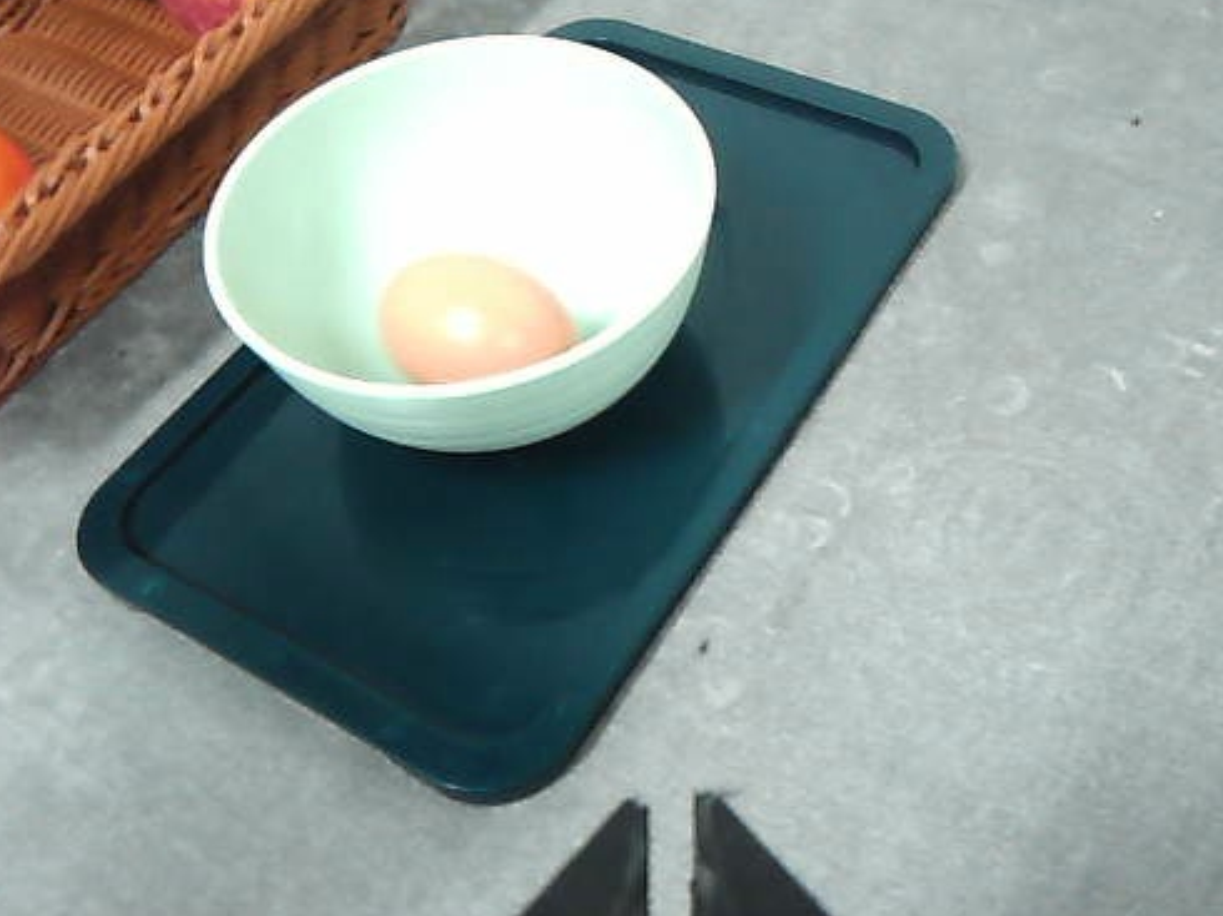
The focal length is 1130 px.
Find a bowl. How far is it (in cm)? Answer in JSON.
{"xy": [532, 153], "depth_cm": 34.3}
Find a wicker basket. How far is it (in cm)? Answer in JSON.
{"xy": [133, 111], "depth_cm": 31.3}
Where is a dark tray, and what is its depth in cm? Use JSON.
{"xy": [460, 605], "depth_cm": 30.0}
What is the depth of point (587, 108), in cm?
33.0
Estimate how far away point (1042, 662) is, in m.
0.285
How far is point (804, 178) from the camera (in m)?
0.372
